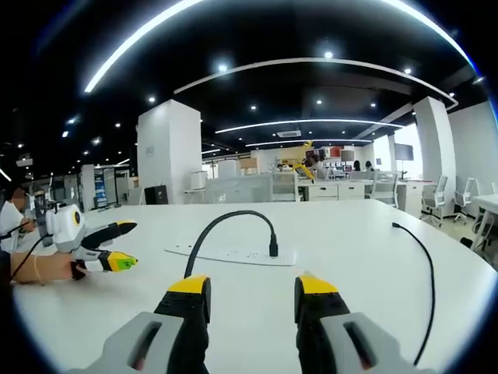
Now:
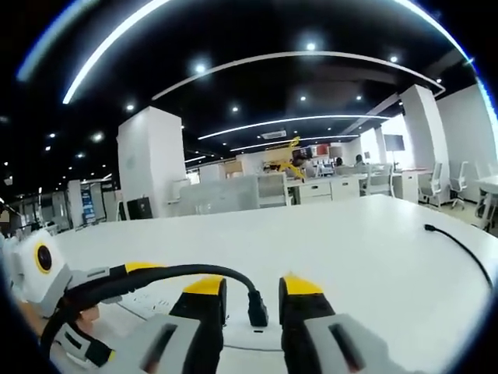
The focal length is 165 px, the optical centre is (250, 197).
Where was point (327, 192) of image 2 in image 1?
[334, 194]
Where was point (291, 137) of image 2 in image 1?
[305, 137]
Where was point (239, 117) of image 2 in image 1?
[256, 115]
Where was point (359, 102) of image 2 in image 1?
[373, 109]
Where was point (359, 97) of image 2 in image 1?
[373, 105]
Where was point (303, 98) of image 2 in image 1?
[319, 102]
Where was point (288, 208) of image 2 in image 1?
[297, 204]
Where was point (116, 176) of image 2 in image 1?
[134, 163]
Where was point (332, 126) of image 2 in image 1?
[346, 130]
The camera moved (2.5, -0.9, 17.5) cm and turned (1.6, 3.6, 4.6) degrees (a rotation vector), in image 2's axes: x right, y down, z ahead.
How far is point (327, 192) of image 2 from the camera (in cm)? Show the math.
Match in image 1: (334, 194)
Lens distortion: too large to triangulate
Depth ~ 193.0 cm
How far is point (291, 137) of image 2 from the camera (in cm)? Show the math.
Match in image 1: (305, 137)
Lens distortion: too large to triangulate
Depth ~ 538.7 cm
